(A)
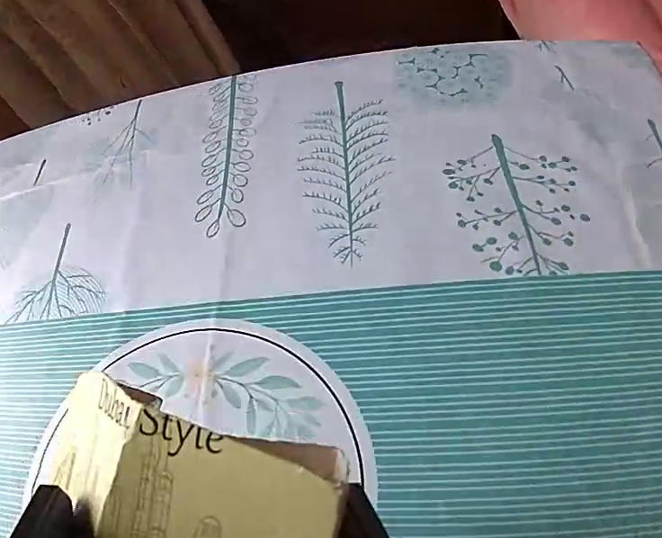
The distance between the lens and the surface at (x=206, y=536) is 9.2 cm.
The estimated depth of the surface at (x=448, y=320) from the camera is 28.1 cm.
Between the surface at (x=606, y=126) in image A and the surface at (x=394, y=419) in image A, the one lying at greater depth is the surface at (x=606, y=126) in image A.
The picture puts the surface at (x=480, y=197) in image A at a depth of 32.0 cm.
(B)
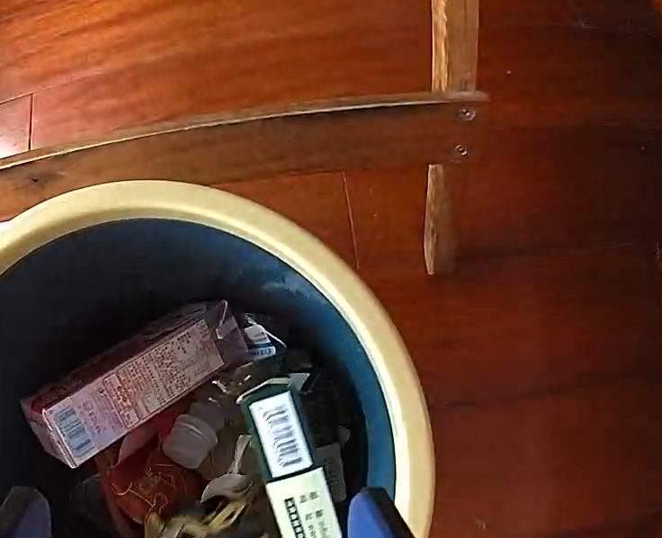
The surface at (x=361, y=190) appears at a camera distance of 51.6 cm.
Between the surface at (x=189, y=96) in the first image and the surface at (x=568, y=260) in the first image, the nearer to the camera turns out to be the surface at (x=568, y=260) in the first image.
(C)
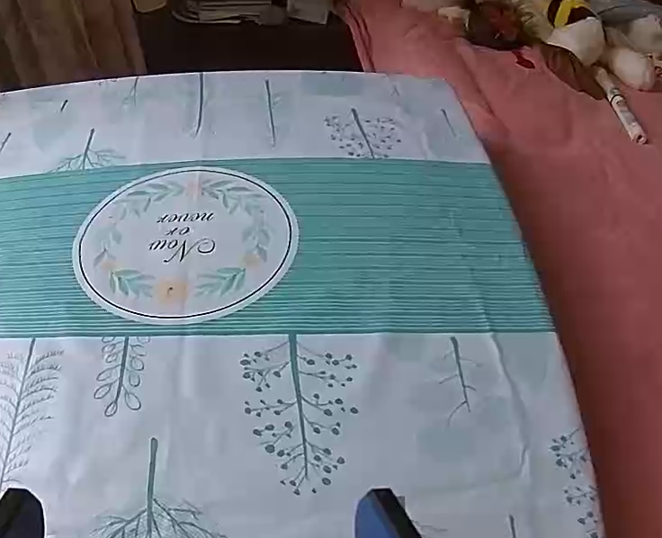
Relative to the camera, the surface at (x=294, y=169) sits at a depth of 57.4 cm.
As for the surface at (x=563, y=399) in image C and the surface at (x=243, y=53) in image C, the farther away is the surface at (x=243, y=53) in image C.
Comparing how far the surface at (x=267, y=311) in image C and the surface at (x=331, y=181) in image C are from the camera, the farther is the surface at (x=331, y=181) in image C.
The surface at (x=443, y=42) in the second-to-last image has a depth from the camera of 32.5 cm.
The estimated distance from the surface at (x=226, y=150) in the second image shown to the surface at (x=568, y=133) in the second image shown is 38.4 cm.
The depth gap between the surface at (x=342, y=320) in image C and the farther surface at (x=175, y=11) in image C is 83.3 cm.
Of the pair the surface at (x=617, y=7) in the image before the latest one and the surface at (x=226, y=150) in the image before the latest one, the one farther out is the surface at (x=617, y=7) in the image before the latest one.
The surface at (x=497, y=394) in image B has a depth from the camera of 47.0 cm.
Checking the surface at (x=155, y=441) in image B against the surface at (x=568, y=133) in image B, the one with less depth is the surface at (x=155, y=441) in image B.
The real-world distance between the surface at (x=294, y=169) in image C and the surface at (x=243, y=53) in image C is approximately 89.4 cm.
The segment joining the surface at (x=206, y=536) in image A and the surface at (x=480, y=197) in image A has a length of 27.0 cm.
